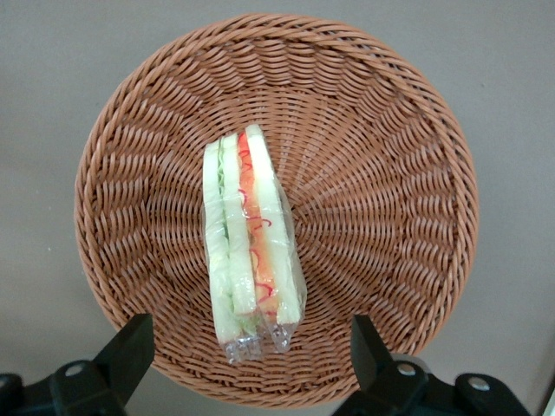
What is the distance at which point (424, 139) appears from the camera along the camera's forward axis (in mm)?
239

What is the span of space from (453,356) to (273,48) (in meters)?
0.315

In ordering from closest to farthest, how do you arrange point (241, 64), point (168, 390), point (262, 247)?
point (262, 247) < point (241, 64) < point (168, 390)

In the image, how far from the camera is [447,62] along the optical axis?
0.271m

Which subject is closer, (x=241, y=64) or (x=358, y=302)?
(x=241, y=64)

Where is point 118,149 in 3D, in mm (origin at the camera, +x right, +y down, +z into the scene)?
(-118, -46, 245)

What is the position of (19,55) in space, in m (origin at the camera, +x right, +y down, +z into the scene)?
(-0.213, -0.129, 0.275)

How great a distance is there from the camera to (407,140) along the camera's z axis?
0.251 metres

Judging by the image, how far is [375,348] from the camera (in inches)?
4.62

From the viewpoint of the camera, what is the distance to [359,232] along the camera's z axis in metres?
0.282

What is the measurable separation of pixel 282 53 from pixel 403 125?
10.2 cm

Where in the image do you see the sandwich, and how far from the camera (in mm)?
(250,243), 198 mm

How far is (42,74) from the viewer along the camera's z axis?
0.911 ft

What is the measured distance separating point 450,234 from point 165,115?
0.231 meters

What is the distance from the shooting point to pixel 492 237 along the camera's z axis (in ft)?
0.974

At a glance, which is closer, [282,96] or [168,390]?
[282,96]

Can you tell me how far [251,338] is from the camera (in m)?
0.178

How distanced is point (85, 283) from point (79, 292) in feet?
0.036

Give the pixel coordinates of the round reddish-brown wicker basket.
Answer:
(381, 191)
